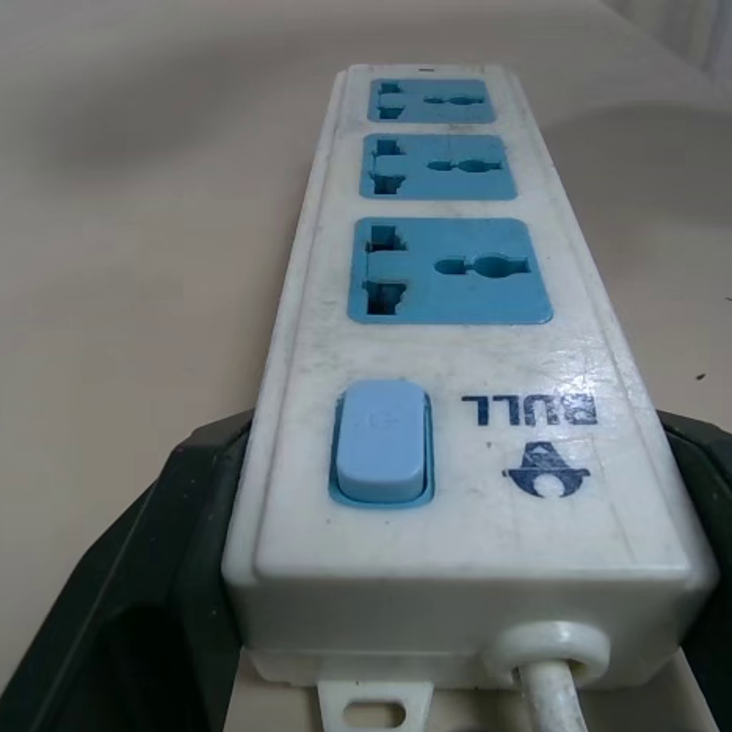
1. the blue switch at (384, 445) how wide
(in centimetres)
1.2 cm
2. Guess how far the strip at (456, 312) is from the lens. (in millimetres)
101 mm
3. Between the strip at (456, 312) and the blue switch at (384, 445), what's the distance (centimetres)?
3.3 cm
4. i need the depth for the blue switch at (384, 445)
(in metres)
0.076 m
